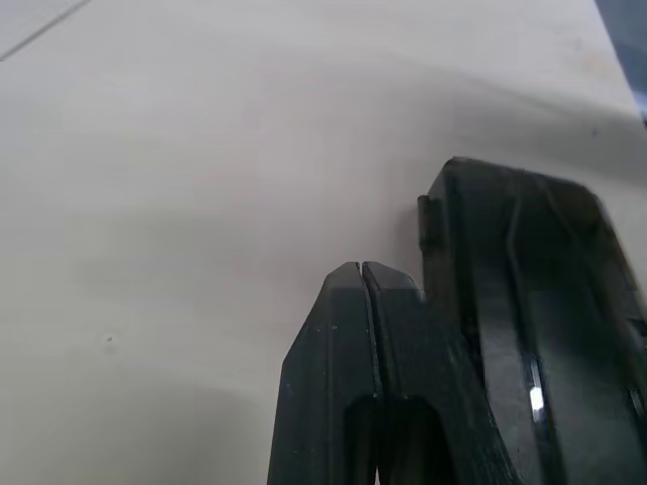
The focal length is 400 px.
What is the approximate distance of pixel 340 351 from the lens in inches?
2.44

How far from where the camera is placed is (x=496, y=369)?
11.9cm

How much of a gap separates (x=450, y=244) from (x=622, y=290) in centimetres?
6.7

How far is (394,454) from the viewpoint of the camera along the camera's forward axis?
6.1 centimetres

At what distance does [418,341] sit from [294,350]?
0.064ft

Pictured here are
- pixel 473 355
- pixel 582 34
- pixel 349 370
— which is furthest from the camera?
pixel 582 34

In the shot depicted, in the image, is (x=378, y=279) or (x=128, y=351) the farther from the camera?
(x=128, y=351)

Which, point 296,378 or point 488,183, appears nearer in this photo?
point 296,378

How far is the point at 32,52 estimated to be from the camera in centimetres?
20.5

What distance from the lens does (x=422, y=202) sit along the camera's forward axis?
175 mm

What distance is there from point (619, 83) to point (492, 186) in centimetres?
24.2

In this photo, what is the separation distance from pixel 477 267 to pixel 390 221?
0.165ft

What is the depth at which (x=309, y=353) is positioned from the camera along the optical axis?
0.063 meters

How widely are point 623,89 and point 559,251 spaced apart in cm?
24.2

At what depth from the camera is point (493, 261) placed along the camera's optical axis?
5.63 inches

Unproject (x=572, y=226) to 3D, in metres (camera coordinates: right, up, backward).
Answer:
(0.102, 0.008, -0.164)

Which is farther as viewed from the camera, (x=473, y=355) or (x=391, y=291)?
(x=473, y=355)

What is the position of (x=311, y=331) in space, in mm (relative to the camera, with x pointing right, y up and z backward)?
(-2, -14, -66)

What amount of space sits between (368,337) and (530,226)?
0.398 feet

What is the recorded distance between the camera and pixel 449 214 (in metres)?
0.156

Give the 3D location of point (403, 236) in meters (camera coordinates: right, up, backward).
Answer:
(0.035, 0.004, -0.177)

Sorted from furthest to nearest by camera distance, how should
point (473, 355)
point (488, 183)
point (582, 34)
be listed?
point (582, 34)
point (488, 183)
point (473, 355)

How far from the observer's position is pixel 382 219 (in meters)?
0.181
